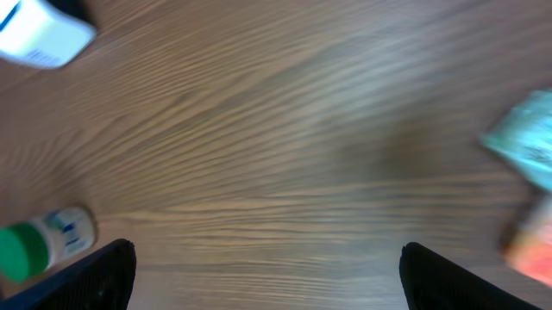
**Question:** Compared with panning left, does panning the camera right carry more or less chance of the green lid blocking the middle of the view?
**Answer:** less

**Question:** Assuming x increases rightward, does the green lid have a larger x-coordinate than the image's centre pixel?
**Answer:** no

